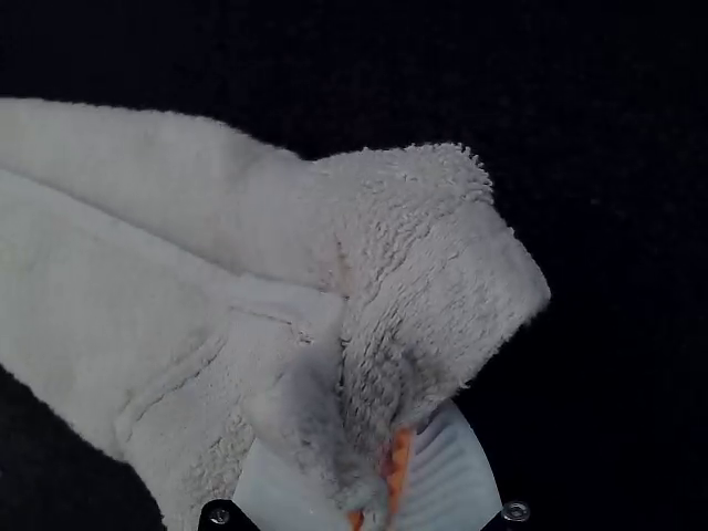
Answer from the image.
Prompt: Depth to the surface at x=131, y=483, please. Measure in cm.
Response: 17.8 cm

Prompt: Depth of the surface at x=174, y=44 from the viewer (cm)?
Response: 21.3 cm

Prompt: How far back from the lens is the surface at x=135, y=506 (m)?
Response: 0.176 m

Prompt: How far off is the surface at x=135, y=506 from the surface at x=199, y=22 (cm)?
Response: 17.8 cm

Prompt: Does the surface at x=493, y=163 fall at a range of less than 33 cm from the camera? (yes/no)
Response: yes

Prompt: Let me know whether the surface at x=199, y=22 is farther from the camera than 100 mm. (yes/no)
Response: yes

